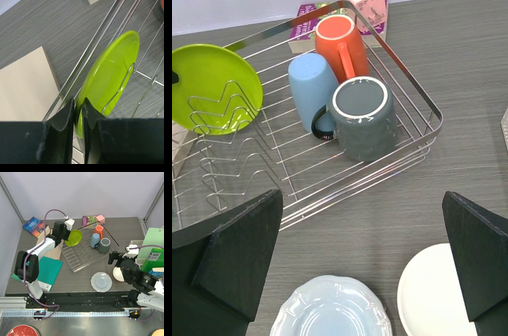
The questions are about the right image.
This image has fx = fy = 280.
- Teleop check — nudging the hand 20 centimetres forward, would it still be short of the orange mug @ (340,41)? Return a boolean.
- True
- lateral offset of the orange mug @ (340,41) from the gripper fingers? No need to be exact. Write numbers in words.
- Three centimetres to the left.
